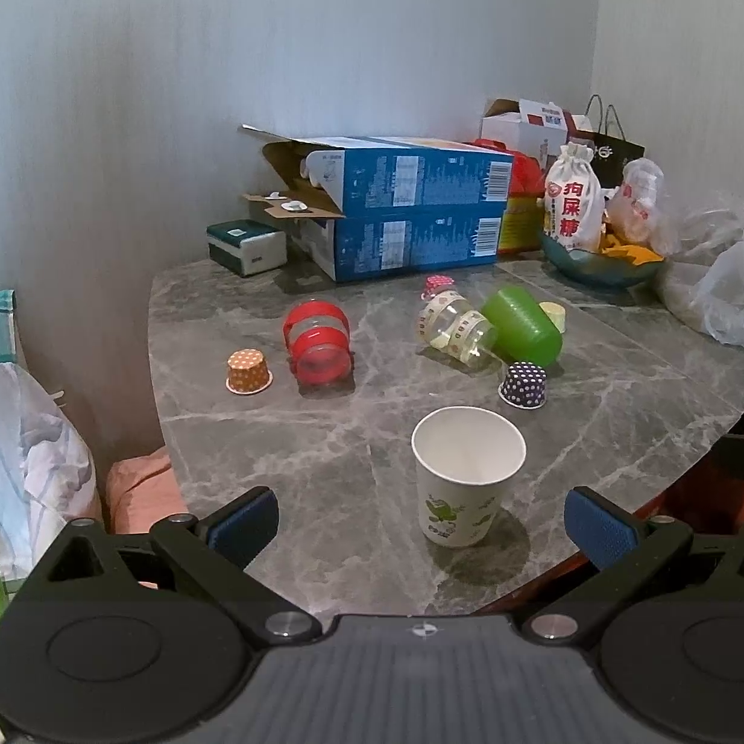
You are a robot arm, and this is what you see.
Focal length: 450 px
Q: 1 inch wide hole, the white paper cup near [468, 451] pass or not
Format: JSON
A: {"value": false}
Q: how wide the green plastic cup near [529, 337] is (inches)? Format: JSON
A: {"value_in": 2.8}
Q: Next: overall length of the green plastic cup near [529, 337]. Answer in inches. Format: JSON
A: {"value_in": 4.0}
Q: the white pouch near [572, 190] vs the white paper cup near [468, 451], which is further away
Format: JSON
A: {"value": "white pouch"}
Q: I'd like the distance from the camera to the green plastic cup near [529, 337]. Answer in inches. Format: JSON
A: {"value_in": 18.6}
